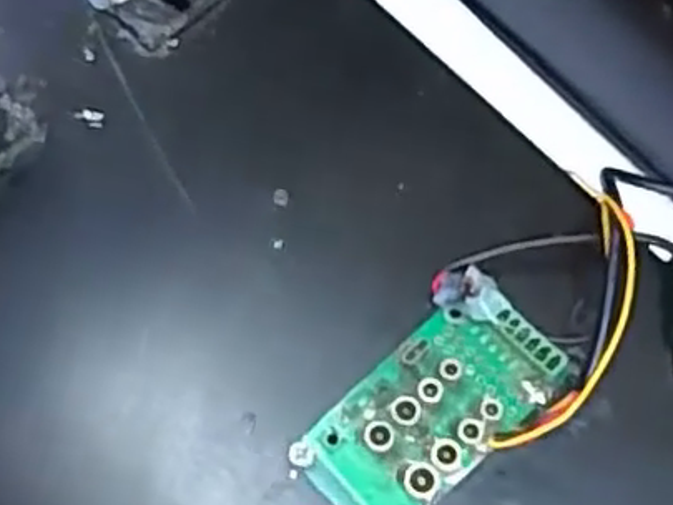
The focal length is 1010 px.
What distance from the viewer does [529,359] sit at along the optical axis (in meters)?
0.299

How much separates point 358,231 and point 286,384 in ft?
0.178

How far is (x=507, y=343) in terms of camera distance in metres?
0.302

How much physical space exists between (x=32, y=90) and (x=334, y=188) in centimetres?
10.7

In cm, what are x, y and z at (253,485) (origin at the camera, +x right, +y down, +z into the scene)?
(-2.5, 6.9, 29.9)

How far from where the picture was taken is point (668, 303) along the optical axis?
318mm

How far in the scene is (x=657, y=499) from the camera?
29.7cm

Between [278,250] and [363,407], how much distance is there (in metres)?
0.057

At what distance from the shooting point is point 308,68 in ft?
1.147

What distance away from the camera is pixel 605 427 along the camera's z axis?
0.305 m

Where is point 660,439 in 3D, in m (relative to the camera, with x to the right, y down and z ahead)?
(0.093, 0.054, 0.304)

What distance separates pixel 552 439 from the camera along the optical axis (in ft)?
0.995

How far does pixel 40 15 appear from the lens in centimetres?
34.7

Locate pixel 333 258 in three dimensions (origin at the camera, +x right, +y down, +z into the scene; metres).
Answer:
(-0.001, 0.002, 0.321)

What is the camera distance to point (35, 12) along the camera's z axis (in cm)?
34.7

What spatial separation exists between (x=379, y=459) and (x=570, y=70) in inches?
7.11

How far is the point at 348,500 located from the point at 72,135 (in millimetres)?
148

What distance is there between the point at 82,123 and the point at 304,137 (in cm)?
7.5
